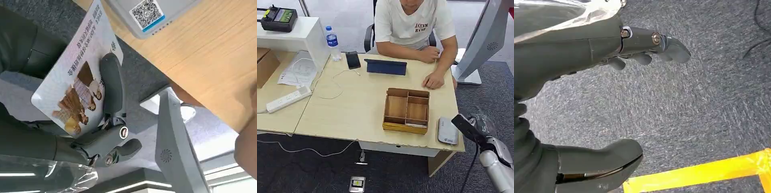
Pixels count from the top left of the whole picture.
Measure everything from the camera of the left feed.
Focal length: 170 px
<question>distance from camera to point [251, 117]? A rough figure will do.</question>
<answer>40 cm</answer>
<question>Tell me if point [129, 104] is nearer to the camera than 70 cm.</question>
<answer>no</answer>
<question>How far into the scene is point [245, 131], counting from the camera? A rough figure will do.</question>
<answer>43 cm</answer>
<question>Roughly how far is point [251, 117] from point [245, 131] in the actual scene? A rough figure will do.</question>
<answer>5 cm</answer>
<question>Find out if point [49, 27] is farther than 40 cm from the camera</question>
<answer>yes</answer>
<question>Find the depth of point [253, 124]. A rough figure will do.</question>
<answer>40 cm</answer>
